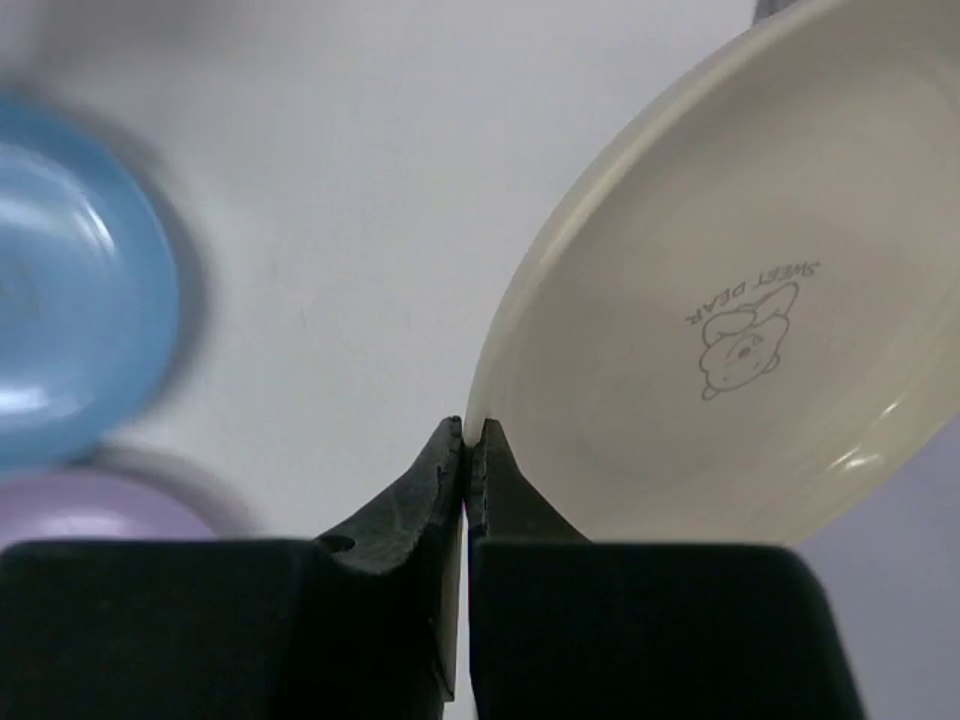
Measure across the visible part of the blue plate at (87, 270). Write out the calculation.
True size ≈ 16.8 cm
Opposite edges: (89, 138), (89, 446)
Size in pixels = 446 - 138 = 308 px
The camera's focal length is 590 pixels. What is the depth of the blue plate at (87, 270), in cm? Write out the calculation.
Depth = focal length · true size / size in pixels = 590 · 16.8 / 308 = 32.2 cm
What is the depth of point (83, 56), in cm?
31.2
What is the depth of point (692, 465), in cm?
20.1
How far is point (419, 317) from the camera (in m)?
0.378
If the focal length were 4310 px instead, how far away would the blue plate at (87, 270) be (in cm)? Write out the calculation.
Depth = focal length · true size / size in pixels = 4310 · 16.8 / 308 = 235.1 cm
